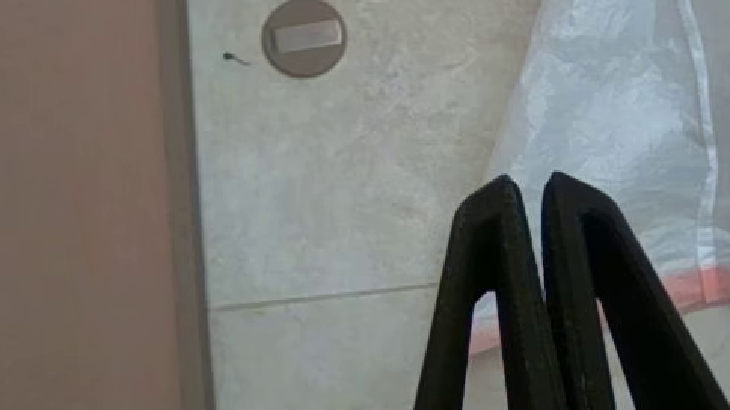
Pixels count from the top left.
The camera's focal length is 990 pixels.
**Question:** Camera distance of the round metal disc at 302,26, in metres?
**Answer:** 0.701 m from the camera.

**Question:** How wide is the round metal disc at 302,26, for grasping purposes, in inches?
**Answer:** Around 2.3 in across.

